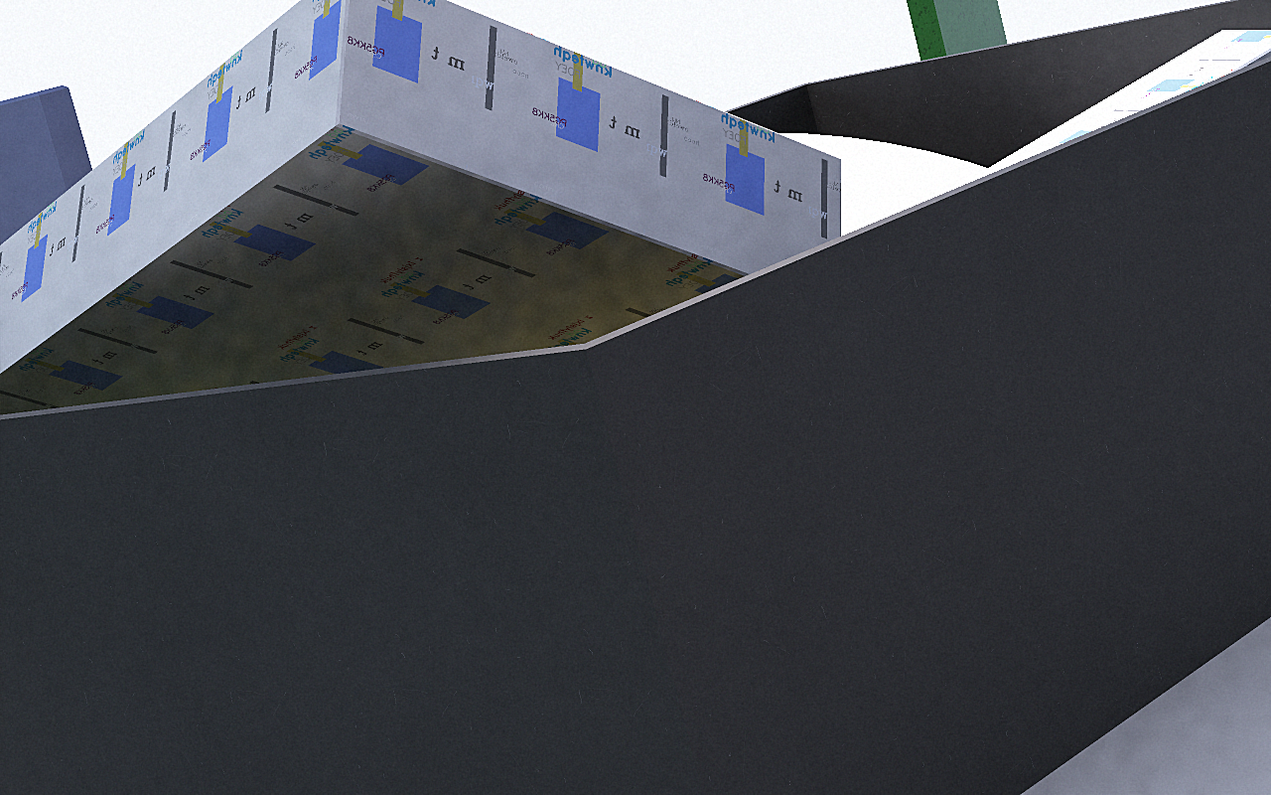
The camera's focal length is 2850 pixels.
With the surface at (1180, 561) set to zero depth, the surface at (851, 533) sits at -11.7 cm.
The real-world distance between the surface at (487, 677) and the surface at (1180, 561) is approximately 24.6 cm.
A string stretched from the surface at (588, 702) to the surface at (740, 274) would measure 19.1 cm.
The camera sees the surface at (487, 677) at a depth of 76.3 cm.
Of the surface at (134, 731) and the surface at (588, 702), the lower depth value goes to the surface at (588, 702).
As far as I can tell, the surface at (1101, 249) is 87.1 cm from the camera.
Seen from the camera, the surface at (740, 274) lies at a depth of 88.3 cm.
